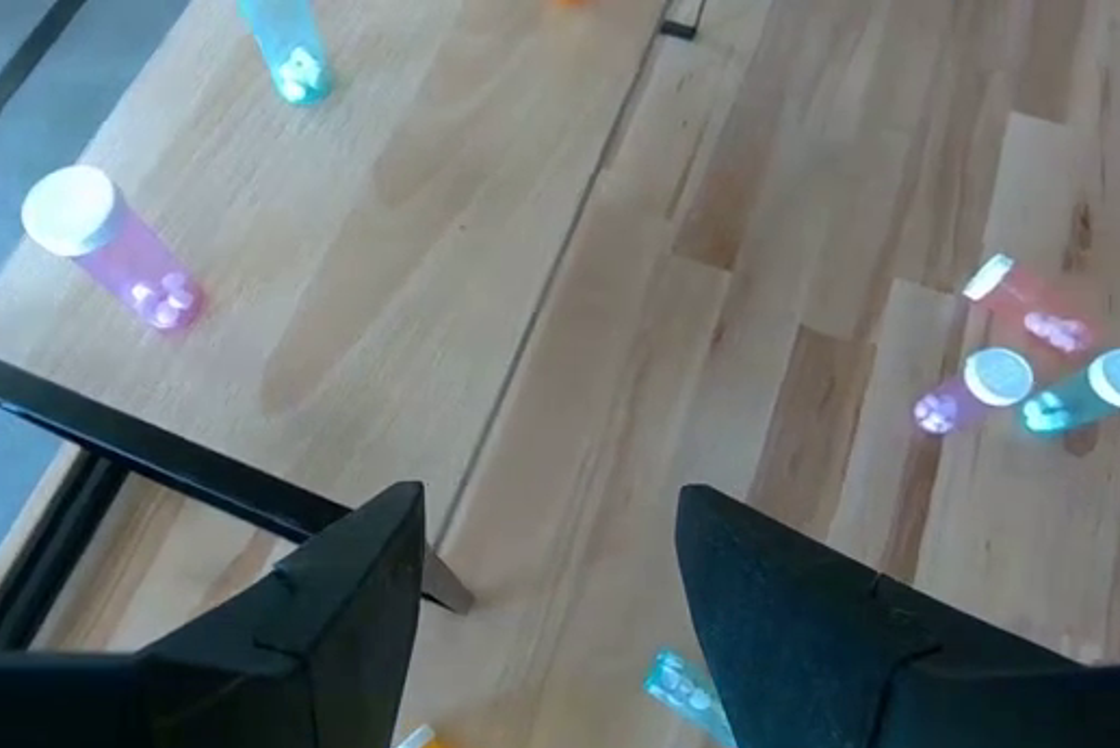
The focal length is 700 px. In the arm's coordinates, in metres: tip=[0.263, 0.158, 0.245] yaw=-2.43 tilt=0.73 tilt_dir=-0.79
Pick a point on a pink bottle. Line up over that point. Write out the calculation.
Pink bottle: pixel (85, 224)
Going straight down, the gripper lands at: (554, 629)
Offset right in the picture: about -0.128 m
Offset up in the picture: about 0.093 m
Picture right, in the arm's axes = (cos(yaw), sin(yaw)) = (cos(-2.43), sin(-2.43)) = (-0.757, -0.653)
Picture up, in the arm's axes = (-sin(yaw), cos(yaw)) = (0.653, -0.757)
Move = offset right * picture right + offset up * picture up = -0.128 * (-0.757, -0.653) + 0.093 * (0.653, -0.757) = (0.158, 0.013) m
Target = tip + move = (0.263, 0.158) + (0.158, 0.013) = (0.421, 0.171) m
Distance to move = sqrt(0.158^2 + 0.013^2) = 0.159 m
Already lined up (within 0.02 m)? 0.159 >= 0.02, so no
